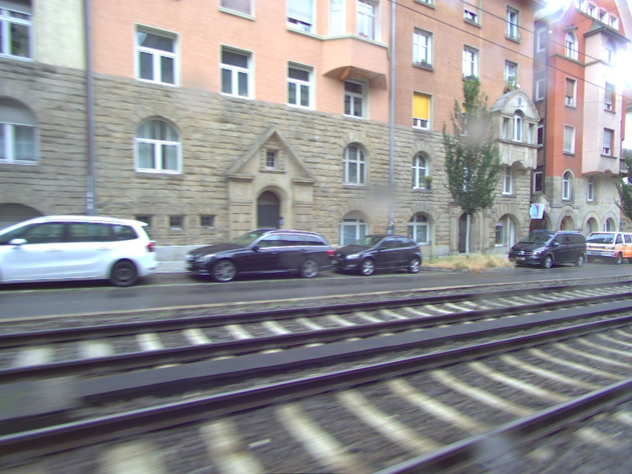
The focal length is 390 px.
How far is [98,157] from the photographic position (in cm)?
1339

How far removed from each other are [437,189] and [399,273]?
10316mm

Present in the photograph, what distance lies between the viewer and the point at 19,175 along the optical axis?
12.3 metres

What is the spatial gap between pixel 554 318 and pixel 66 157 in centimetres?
1454

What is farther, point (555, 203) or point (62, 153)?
point (555, 203)

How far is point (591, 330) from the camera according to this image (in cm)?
655

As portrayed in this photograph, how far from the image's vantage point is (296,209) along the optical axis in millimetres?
17552

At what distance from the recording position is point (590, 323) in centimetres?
693

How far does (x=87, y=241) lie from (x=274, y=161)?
937 centimetres

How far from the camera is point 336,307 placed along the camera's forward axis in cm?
763

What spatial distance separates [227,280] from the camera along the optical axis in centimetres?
1094

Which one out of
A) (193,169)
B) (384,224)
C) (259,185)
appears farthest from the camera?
(384,224)

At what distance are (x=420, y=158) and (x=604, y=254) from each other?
43.4ft

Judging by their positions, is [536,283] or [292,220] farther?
[292,220]

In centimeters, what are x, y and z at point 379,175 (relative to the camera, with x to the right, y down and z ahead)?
(328, -305, 2033)

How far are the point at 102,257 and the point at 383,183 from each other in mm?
14508

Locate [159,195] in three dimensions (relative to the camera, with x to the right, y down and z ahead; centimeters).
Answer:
(-589, -148, 1446)

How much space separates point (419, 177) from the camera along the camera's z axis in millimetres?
22828

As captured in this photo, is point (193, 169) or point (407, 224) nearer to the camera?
point (193, 169)

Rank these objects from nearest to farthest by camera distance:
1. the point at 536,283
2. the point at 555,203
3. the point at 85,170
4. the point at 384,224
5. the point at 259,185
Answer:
the point at 536,283 → the point at 85,170 → the point at 259,185 → the point at 384,224 → the point at 555,203

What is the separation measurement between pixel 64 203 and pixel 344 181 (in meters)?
11.9

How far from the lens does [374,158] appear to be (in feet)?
65.8

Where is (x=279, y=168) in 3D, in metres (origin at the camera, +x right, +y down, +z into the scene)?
(-1.64, -2.90, 17.04)
